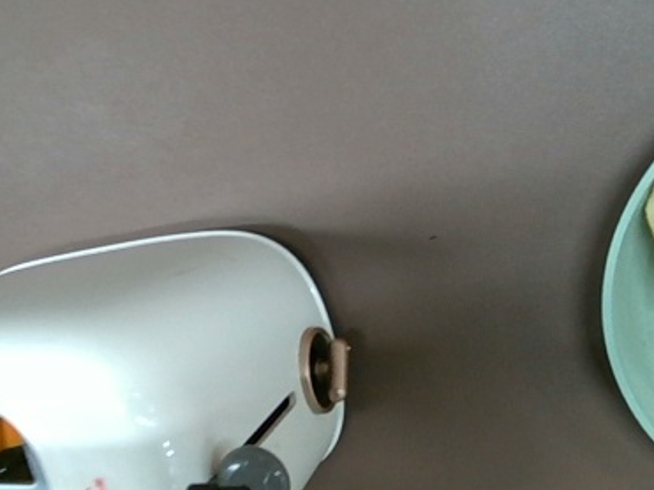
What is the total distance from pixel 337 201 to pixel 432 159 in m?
0.049

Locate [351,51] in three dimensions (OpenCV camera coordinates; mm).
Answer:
(10, -87, 313)

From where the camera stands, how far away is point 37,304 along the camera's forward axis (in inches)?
10.08

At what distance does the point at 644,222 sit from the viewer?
0.905 ft

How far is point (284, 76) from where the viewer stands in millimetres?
325

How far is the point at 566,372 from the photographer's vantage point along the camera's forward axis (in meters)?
0.314

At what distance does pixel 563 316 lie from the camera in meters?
0.309

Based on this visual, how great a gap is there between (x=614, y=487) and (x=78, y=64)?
1.114 feet

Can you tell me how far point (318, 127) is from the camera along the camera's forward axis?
12.79 inches

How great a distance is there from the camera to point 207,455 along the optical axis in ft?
0.710

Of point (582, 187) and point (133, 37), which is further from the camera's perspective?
point (133, 37)

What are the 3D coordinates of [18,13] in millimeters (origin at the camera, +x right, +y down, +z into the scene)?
(-168, -126, 362)

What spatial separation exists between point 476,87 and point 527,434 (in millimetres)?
162

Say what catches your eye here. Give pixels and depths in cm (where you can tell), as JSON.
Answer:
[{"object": "toaster", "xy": [140, 372], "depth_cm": 21.0}, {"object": "grey button", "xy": [254, 476]}, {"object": "round dial", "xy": [321, 369], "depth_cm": 30.3}]

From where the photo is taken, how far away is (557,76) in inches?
11.42

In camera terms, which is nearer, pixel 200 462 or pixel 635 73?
pixel 200 462

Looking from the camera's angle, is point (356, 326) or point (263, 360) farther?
point (356, 326)

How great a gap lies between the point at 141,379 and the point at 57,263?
170mm
